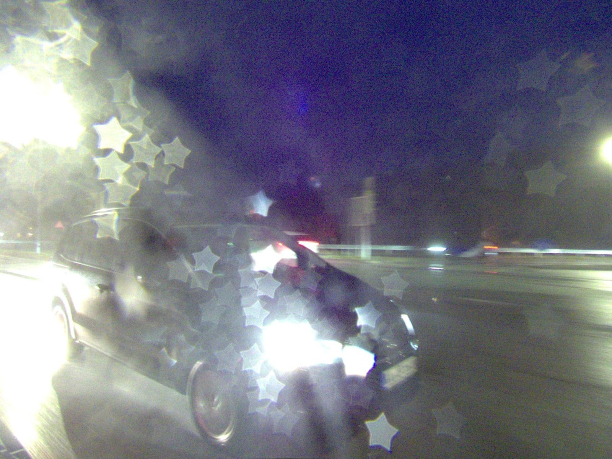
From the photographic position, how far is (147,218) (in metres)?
3.98

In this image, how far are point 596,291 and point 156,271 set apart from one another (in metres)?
10.1

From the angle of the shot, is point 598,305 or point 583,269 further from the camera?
point 583,269

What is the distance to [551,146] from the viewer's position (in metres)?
17.0

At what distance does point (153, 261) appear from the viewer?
224 inches

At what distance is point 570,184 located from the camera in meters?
16.8

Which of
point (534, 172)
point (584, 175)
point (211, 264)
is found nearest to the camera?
point (211, 264)

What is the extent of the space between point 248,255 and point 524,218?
55.6 ft

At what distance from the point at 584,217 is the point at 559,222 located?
87cm

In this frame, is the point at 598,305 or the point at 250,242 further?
the point at 598,305

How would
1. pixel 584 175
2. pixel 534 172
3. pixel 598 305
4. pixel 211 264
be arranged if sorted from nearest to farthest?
pixel 211 264
pixel 598 305
pixel 584 175
pixel 534 172

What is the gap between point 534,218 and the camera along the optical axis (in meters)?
17.4

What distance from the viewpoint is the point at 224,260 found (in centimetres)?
468

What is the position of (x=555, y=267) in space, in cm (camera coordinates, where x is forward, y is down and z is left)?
(1702, 160, -1076)

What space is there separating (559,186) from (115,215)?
18.5 m

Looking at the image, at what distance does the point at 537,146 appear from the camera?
1727 cm

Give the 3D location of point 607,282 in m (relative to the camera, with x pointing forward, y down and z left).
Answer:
(11.67, 1.51, -8.85)

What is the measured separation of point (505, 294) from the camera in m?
9.14

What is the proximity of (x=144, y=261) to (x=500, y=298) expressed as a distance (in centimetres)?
734

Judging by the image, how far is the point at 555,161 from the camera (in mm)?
16996

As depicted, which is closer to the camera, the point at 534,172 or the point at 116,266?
the point at 116,266

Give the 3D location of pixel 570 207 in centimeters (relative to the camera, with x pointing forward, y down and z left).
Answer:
(1682, -93, -1121)

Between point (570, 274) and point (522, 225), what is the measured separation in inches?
106
